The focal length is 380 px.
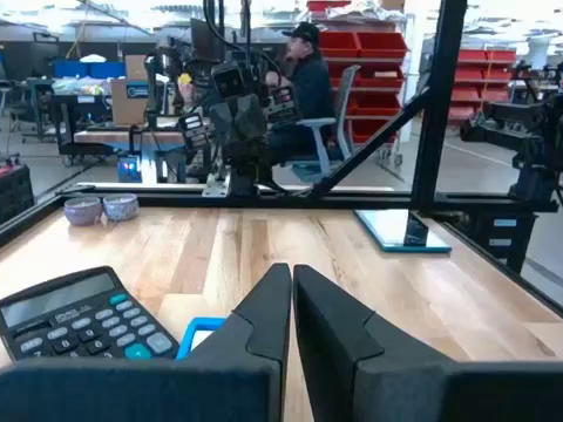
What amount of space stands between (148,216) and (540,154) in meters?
0.80

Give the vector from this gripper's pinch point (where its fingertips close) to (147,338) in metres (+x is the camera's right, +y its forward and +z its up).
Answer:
(-0.129, 0.236, -0.099)

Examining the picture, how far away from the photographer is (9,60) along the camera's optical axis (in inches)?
161.39

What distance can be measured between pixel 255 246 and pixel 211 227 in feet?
0.36

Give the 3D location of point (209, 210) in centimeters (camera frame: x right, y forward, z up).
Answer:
(-14.6, 75.8, 0.1)

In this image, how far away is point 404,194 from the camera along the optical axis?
33.54 inches

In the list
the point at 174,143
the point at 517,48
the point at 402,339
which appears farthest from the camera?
the point at 517,48

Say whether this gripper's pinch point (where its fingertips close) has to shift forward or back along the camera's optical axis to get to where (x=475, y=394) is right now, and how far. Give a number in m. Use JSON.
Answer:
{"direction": "back", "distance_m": 0.073}

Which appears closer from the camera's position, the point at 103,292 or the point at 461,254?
the point at 103,292

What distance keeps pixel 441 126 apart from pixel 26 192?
3.36m

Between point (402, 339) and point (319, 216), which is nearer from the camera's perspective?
point (402, 339)

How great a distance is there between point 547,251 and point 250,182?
275.3 cm

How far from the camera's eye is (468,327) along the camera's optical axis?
0.42m

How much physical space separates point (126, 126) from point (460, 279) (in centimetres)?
239.4

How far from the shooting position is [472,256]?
0.60m

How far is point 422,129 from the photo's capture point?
0.77m

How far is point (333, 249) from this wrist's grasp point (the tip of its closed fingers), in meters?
0.50

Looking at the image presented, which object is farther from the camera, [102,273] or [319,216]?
[319,216]

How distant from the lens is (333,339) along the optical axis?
0.222 feet

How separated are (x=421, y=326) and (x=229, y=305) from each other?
0.21 m

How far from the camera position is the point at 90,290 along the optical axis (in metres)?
0.39

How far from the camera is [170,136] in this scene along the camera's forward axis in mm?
2318

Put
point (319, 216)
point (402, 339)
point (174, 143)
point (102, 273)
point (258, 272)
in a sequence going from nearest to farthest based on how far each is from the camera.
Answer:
1. point (402, 339)
2. point (102, 273)
3. point (258, 272)
4. point (319, 216)
5. point (174, 143)

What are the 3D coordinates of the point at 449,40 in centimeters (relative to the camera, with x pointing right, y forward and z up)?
(30.0, 70.0, 30.6)

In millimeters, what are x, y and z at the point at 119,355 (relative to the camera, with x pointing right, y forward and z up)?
(-142, 321, -127)

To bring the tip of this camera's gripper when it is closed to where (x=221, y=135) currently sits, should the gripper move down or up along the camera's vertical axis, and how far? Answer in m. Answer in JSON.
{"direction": "up", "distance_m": 0.136}

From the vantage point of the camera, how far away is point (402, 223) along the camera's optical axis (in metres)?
0.72
